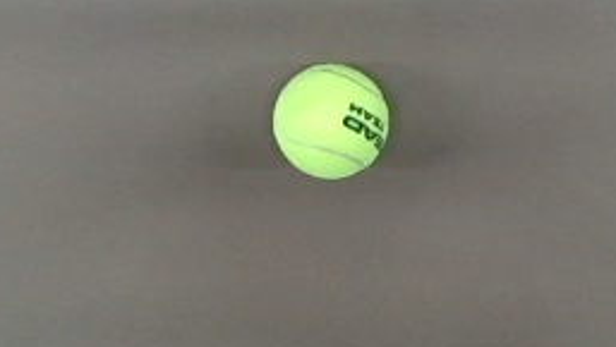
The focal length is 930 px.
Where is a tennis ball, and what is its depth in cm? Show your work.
Position in the image: (331, 111)
Endpoints: (274, 122), (389, 122)
Span in the image = 389 - 274 = 115 px
Physical span ≈ 6.0 cm
Depth = focal length × physical span / span in the image = 930 × 6.0 / 115 = 48.5 cm
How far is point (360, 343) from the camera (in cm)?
57.5
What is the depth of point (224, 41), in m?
0.524
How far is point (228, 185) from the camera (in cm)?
54.9
